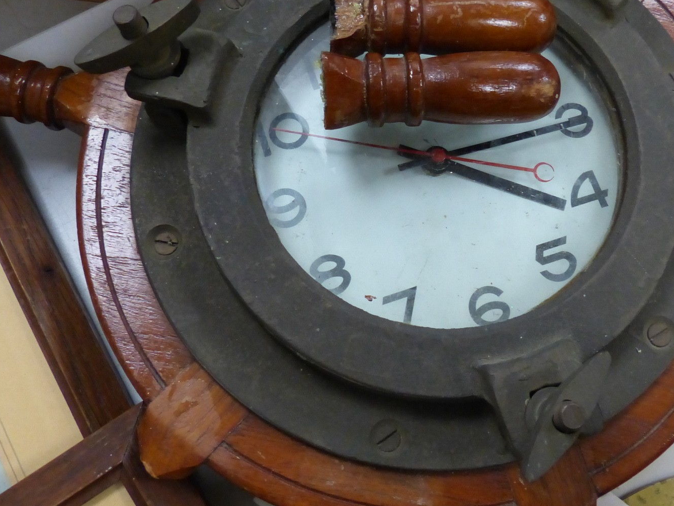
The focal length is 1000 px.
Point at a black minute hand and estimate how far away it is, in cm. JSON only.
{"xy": [505, 141], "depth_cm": 57.1}
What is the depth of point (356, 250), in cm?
53.6
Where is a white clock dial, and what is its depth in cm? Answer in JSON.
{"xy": [433, 209], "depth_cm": 54.8}
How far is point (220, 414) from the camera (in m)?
0.500
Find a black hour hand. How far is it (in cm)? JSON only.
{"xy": [505, 184], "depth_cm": 55.8}
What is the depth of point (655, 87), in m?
0.543
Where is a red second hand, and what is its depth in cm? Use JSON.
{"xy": [432, 154], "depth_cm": 55.4}
